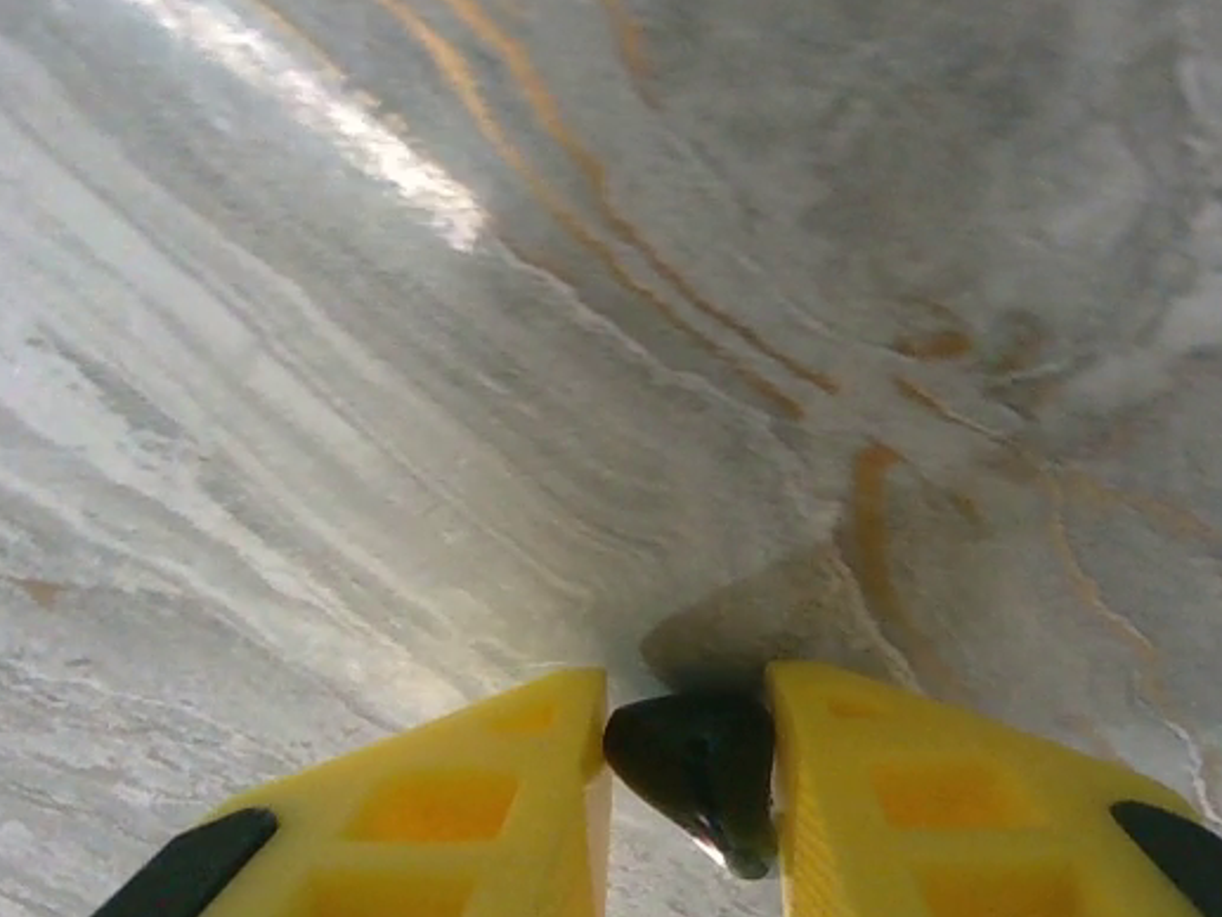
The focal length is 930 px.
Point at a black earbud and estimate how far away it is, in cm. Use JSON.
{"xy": [693, 766], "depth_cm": 8.4}
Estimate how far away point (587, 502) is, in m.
0.081
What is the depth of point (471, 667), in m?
0.096
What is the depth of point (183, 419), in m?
0.080
